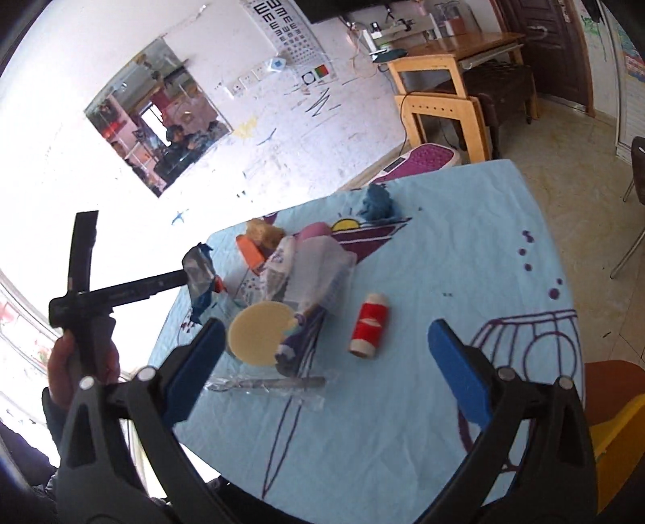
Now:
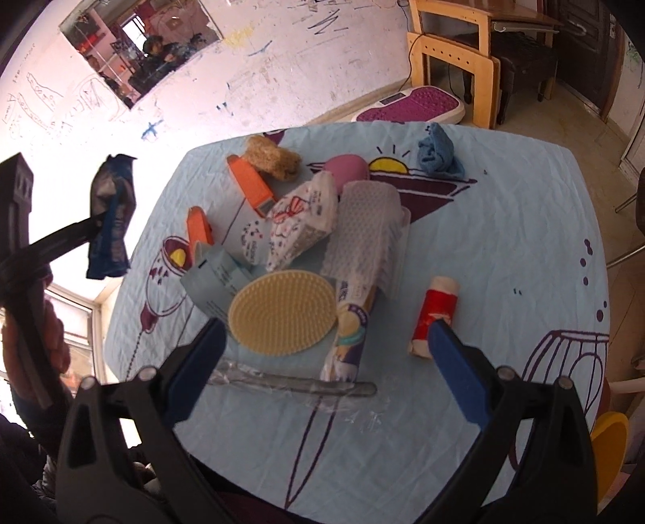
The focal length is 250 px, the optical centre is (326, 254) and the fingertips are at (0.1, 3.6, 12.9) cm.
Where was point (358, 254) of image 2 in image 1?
[305, 284]
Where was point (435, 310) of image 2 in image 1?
[363, 316]
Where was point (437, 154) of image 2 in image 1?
[372, 206]
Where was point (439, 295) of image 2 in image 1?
[367, 305]
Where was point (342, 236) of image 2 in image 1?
[296, 275]
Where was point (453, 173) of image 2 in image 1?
[389, 217]
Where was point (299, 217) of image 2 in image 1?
[270, 266]
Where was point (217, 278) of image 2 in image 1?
[223, 314]
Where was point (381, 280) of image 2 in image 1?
[320, 299]
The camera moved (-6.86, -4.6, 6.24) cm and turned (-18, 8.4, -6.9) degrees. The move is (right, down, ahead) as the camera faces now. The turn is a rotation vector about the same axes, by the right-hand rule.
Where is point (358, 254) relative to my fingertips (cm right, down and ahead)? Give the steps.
Match in image 1: (305, 284)
Lens distortion: small
Corrected for the turn = (305, 284) rotated by (18, -8.4, 6.9) degrees = (268, 199)
Parallax in x = 268 - 358 = -90 px
Pixels from centre = 268 - 326 = -58 px
Depth = (focal length * move right - pixels from centre * move ahead) / parallax = (250 * (-6.86) - (-58) * 6.24) / (-90) = (-1715 - (-361.92)) / (-90) = -1353.08 / (-90) = 15.0 cm
Right of the camera = (x - centre x) * depth / focal length = (358 - 326) * 15.0 / 250 = 1.9 cm
Down from the camera = (y - centre y) * depth / focal length = (254 - 254) * 15.0 / 250 = 0.0 cm
From the fingertips = (right, down, depth) - fingertips = (1.9, 0.0, 15.0) - (0.1, 3.6, 12.9) = (1.8, -3.6, 2.1) cm
Between the fingers? no
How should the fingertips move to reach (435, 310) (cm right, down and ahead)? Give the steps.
Match in image 1: (363, 316)
Lens distortion: too large to triangulate
Depth ~ 14.0 cm
Right of the camera ~ 6.6 cm
Down from the camera ~ 3.4 cm
From the fingertips = (right, down, depth) - fingertips = (6.6, 3.4, 14.0) - (0.1, 3.6, 12.9) = (6.5, -0.2, 1.1) cm
Between the fingers? no
